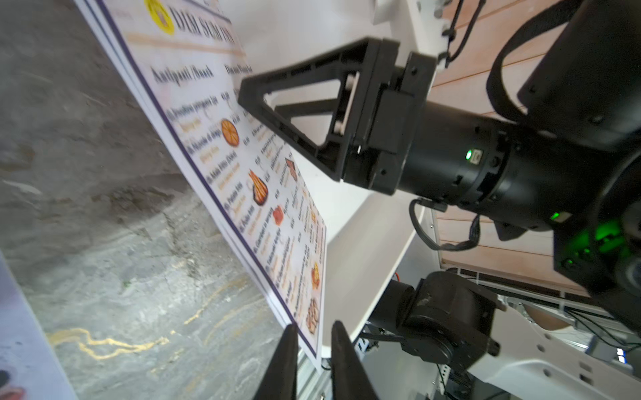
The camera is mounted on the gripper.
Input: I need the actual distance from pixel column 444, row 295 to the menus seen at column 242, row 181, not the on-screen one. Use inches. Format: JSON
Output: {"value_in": 9.6}
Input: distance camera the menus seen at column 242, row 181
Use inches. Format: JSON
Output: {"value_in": 4.5}
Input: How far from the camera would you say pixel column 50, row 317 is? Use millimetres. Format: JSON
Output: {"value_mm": 119}
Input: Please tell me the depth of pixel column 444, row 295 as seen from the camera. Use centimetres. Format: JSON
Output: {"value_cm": 24.5}
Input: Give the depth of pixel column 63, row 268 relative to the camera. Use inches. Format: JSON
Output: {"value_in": 4.8}
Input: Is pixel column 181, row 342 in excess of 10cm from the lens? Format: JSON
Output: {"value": true}
